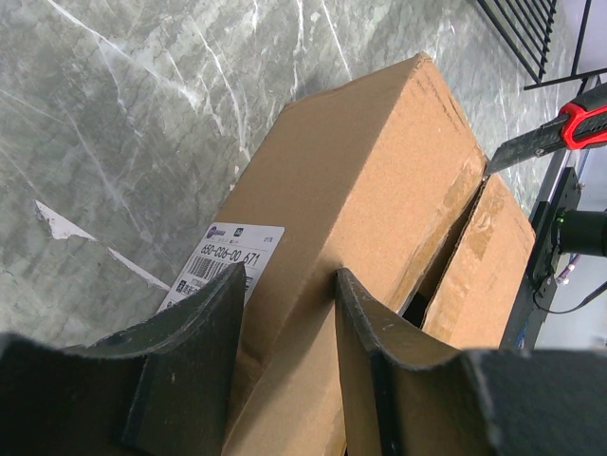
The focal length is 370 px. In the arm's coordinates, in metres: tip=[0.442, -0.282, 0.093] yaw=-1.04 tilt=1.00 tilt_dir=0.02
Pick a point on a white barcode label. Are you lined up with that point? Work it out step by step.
White barcode label: pixel (226, 244)
Where the gripper would land, going straight down: (287, 274)
Error right in the image: about -0.002 m
Error up in the image: about 0.007 m
Image right, in the arm's axes = (cos(yaw), sin(yaw)) = (cos(-1.04), sin(-1.04)) = (0.506, -0.862)
Image up, in the arm's axes = (-sin(yaw), cos(yaw)) = (0.862, 0.506)
Move = error right * image right + error up * image up = -0.002 * (0.506, -0.862) + 0.007 * (0.862, 0.506) = (0.005, 0.005) m
Target = tip + move = (0.442, -0.282) + (0.005, 0.005) = (0.447, -0.277) m
Distance to move = sqrt(0.005^2 + 0.005^2) = 0.007 m
Lined up (within 0.02 m)? 0.007 < 0.02, so yes
